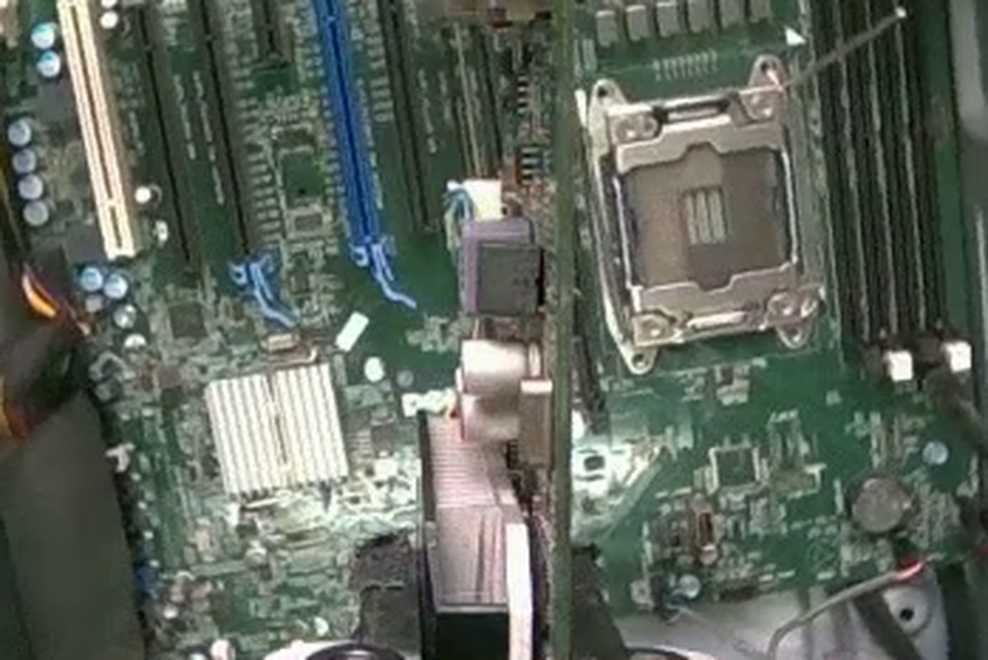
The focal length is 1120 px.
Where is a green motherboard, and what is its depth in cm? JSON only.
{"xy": [287, 117], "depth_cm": 37.8}
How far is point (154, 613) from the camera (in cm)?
40.3
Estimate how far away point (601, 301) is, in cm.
39.0
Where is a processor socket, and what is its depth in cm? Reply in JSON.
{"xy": [703, 213], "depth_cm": 38.5}
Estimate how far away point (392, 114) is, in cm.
37.8
